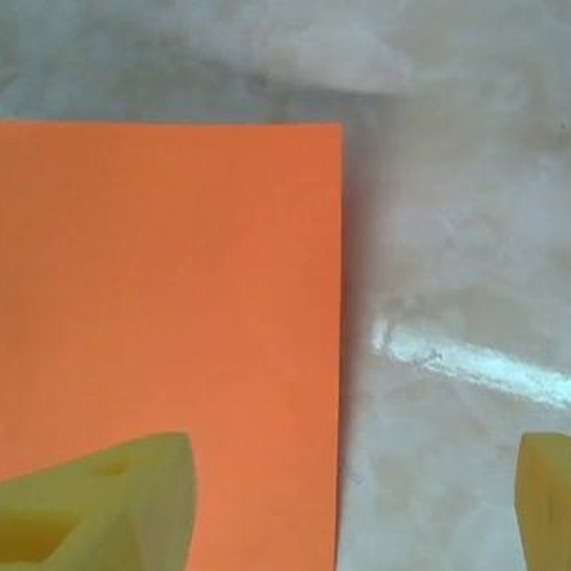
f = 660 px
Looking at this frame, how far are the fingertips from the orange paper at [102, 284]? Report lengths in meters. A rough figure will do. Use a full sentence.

The gap from the gripper tips to the orange paper at [102, 284] is around 0.17 meters.

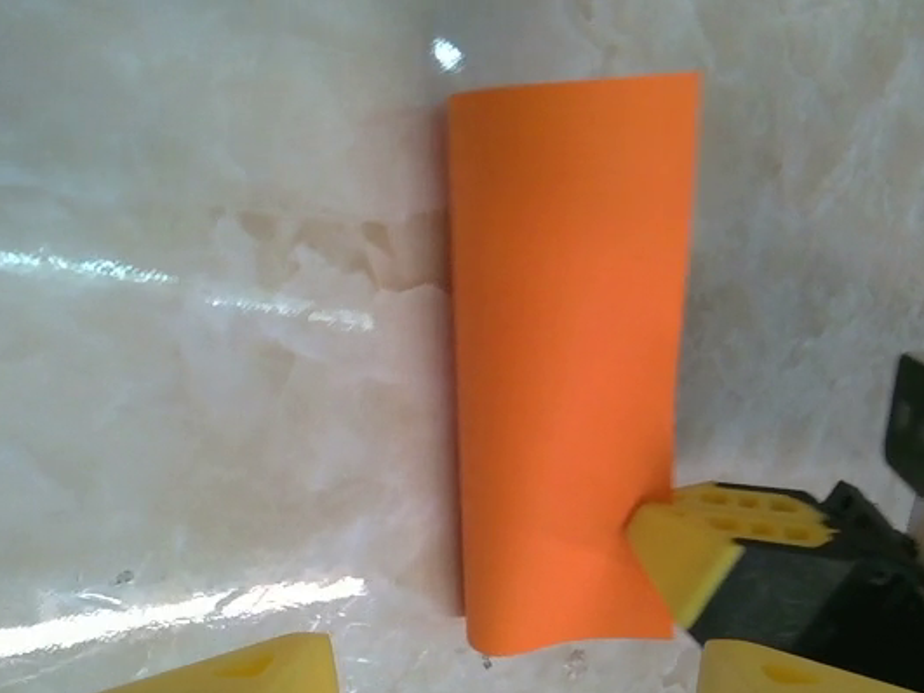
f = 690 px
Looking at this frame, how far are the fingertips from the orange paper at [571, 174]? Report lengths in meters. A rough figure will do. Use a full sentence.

The gap from the gripper tips to the orange paper at [571, 174] is around 0.14 meters.

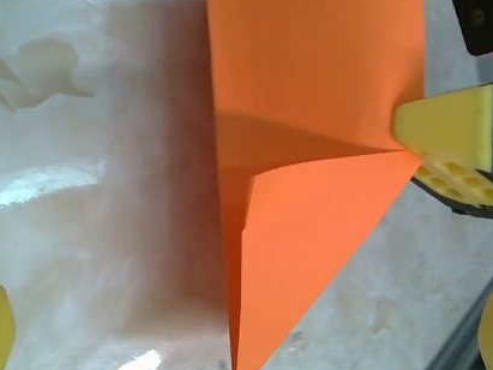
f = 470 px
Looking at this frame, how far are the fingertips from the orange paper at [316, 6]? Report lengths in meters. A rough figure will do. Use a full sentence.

The gap from the gripper tips to the orange paper at [316, 6] is around 0.13 meters.

